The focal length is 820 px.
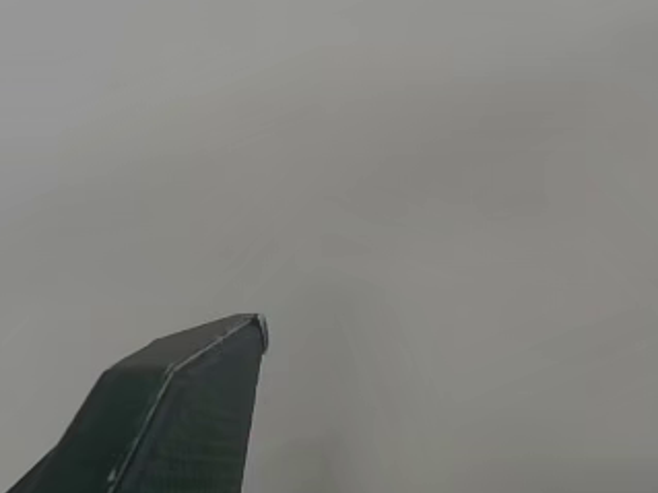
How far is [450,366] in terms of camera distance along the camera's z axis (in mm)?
113

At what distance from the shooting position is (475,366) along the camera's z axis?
0.111 metres

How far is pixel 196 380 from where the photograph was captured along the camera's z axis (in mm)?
79

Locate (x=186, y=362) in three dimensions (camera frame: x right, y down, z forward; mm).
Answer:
(-13, 11, 77)

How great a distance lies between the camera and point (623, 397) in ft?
0.338

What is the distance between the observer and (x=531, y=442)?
10.4 centimetres

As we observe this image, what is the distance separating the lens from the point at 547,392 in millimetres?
106

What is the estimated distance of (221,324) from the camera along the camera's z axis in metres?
0.098

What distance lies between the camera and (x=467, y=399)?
110mm

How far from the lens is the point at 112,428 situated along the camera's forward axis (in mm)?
68
